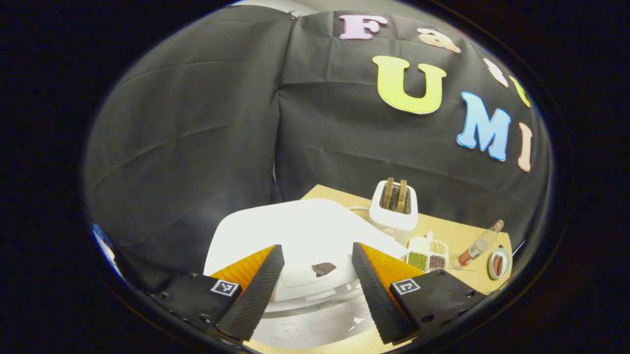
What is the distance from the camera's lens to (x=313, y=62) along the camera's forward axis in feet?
1.76

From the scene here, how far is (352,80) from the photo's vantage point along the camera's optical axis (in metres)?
0.51

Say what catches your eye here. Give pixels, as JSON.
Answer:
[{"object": "toaster", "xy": [393, 211]}, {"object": "white rice cooker", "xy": [300, 236]}]

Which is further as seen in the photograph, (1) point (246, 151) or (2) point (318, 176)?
(2) point (318, 176)

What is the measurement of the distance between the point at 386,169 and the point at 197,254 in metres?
1.03

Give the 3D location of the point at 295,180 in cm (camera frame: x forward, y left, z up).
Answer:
(89.1, 11.7, -0.9)

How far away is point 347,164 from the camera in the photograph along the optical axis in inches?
27.40

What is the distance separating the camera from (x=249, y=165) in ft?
2.20

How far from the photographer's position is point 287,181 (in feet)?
3.03

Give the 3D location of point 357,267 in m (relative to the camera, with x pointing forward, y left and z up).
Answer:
(0.115, -0.037, -0.089)

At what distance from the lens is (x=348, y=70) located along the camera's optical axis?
1.615 ft

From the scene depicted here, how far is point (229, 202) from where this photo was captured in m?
0.65

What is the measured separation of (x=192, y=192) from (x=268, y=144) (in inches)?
17.13

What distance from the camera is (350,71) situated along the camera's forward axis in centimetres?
49.0

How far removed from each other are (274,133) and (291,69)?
0.39 metres

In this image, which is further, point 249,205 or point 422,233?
point 249,205

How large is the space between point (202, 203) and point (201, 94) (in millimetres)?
503

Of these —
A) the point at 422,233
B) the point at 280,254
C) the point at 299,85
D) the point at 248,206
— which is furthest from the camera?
the point at 248,206
